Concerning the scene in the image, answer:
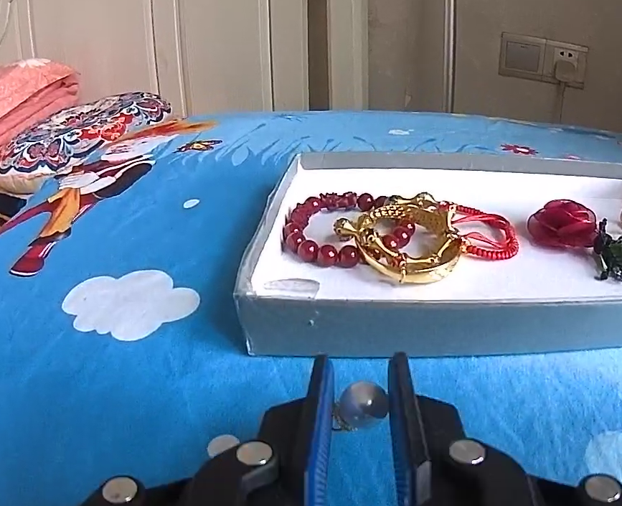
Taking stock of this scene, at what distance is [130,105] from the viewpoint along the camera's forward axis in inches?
29.03

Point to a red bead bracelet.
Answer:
[319, 237]

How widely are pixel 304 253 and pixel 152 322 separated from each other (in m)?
0.089

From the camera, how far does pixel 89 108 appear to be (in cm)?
80.5

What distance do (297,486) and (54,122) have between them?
35.51 inches

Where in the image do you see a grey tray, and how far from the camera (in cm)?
(435, 329), 16.9 cm

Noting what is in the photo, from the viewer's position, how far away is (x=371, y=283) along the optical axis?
224mm

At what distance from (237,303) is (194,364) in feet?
0.128

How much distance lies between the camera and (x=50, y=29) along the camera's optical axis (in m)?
1.036

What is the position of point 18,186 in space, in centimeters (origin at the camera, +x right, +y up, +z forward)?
(-50.3, 11.4, 63.0)

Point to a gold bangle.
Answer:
[412,237]

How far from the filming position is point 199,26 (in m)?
0.885

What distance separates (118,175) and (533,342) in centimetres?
37.8

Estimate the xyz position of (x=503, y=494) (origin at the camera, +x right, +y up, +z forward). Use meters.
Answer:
(0.032, -0.041, 0.062)

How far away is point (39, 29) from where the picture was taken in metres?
1.050

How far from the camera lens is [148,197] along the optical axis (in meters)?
0.347

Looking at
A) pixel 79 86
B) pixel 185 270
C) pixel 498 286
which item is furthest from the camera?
pixel 79 86

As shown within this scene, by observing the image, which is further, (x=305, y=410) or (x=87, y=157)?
(x=87, y=157)

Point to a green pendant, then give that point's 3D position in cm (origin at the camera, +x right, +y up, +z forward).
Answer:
[613,258], at (17.2, -0.3, 21.0)

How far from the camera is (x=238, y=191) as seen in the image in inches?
13.41

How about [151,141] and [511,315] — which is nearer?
[511,315]

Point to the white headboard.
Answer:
(162, 2)

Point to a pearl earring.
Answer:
[360, 405]
